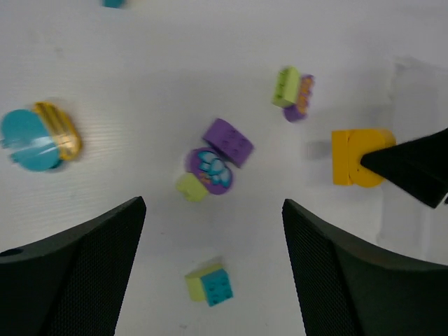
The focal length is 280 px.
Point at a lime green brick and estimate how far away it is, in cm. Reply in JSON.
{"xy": [193, 190], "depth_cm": 32.1}
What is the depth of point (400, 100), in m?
0.468
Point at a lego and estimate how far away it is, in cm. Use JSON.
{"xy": [288, 77], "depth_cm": 36.0}
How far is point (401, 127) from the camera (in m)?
0.460
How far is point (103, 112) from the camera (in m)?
0.316
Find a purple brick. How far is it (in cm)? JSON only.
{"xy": [222, 136], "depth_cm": 32.4}
